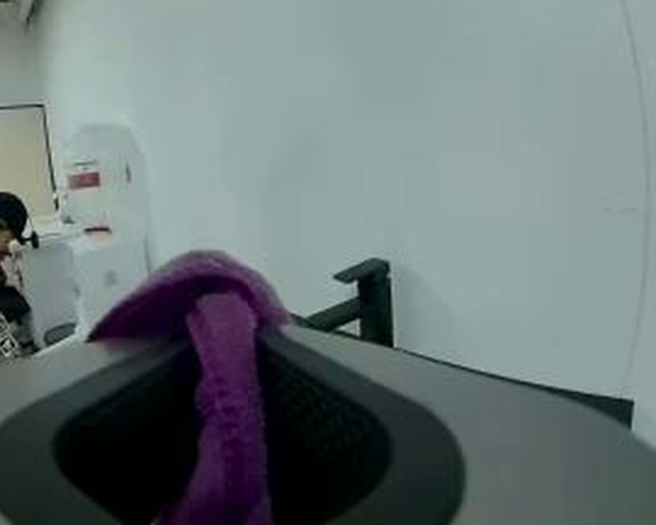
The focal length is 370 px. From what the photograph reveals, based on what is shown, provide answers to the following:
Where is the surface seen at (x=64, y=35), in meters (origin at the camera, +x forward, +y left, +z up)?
(1.815, 1.858, 1.527)

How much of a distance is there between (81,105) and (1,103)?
1.947 m

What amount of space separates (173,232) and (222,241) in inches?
12.73

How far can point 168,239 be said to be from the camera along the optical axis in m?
1.324

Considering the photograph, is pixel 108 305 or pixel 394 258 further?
pixel 108 305

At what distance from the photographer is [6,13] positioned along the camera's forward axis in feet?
7.530

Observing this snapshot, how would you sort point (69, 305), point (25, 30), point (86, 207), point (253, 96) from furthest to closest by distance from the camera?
point (25, 30) → point (69, 305) → point (86, 207) → point (253, 96)

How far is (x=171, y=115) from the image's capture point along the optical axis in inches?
42.48

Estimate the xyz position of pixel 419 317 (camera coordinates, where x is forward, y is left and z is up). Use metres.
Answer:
(0.714, -0.168, -0.103)

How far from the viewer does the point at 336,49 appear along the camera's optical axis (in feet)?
2.036

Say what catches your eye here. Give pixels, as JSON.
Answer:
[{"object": "purple cloth", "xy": [212, 482]}]

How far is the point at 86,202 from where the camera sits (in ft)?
4.243

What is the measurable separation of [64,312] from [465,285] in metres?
2.172

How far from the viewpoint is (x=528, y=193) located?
1.703ft

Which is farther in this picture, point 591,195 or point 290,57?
point 290,57

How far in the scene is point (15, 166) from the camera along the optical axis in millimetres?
2639

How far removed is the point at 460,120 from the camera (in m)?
0.539

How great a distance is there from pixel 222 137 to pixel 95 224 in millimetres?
818
